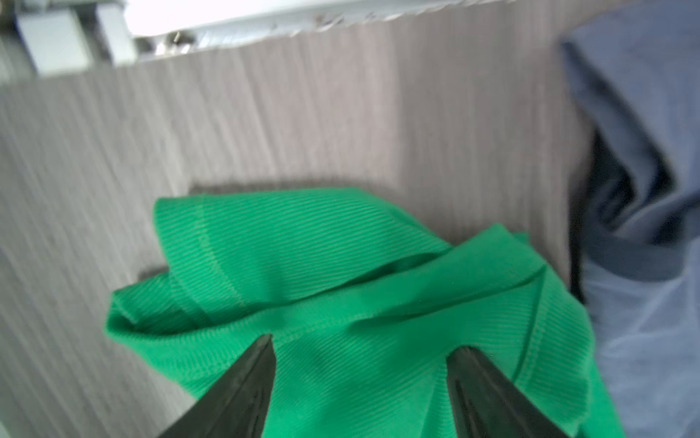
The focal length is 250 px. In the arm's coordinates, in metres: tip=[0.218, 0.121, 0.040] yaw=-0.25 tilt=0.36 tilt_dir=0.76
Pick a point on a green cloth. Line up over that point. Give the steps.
Green cloth: pixel (319, 268)
Where the gripper would land: (346, 332)
Offset right in the image ≈ -0.011 m
Offset up in the image ≈ 0.027 m
Image right, in the arm's axes = (cos(yaw), sin(yaw)) = (cos(-0.25), sin(-0.25)) = (0.969, -0.247)
Image up, in the arm's axes = (-sin(yaw), cos(yaw)) = (0.247, 0.969)
Move = offset right × image right + offset up × image up = -0.011 × (0.969, -0.247) + 0.027 × (0.247, 0.969) = (-0.004, 0.029) m
New position = tip + move = (0.218, 0.121) + (-0.004, 0.029) = (0.214, 0.150) m
Length of the move = √((-0.004)² + 0.029²) = 0.029 m
Lined up to begin with (within 0.02 m)? 0.029 ≥ 0.02, so no
